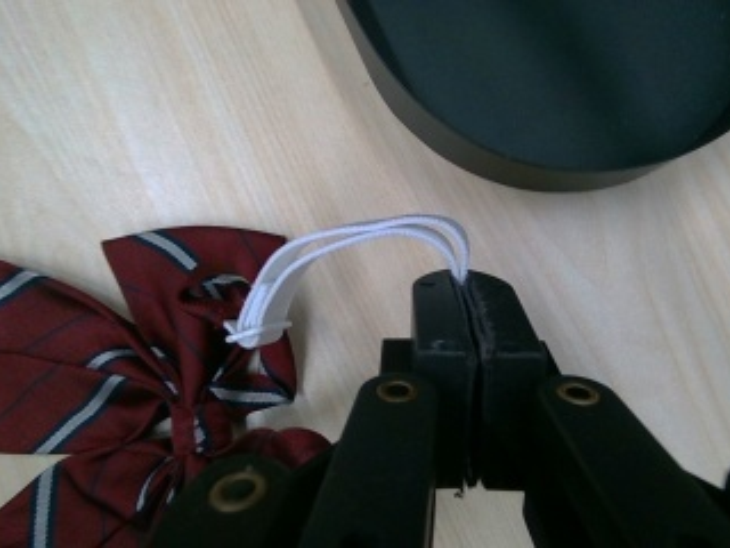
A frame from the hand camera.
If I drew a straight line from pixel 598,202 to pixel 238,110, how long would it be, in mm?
Estimated: 134 mm.
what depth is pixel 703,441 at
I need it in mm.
Pixel 703,441 sits about 166 mm away.
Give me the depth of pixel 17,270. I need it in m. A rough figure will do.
Looks like 0.17 m.
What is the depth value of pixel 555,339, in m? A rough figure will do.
0.17 m or so.
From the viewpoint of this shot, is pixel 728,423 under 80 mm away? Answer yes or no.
No
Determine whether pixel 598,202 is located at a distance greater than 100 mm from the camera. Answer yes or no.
Yes
